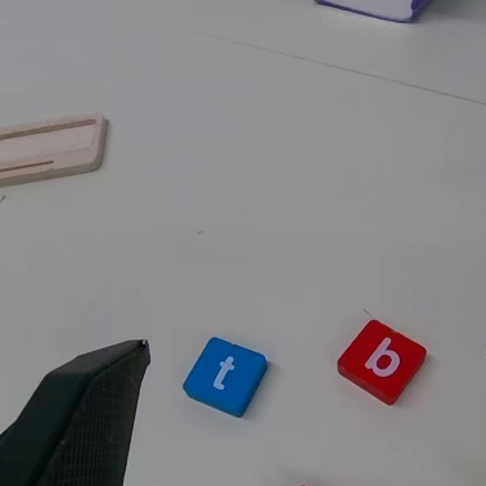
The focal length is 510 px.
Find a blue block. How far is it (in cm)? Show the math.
Pixel: (228, 372)
Opposite edges: (197, 361), (255, 390)
Size in the image = sqrt((255 - 197)^2 + (390 - 361)^2) = 65 px
Physical size: about 3.2 cm
Distance = focal length * physical size / size in the image = 510 * 3.2 / 65 = 25.1 cm
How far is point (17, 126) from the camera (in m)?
0.385
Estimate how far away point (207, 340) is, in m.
0.266
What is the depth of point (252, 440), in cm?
23.4
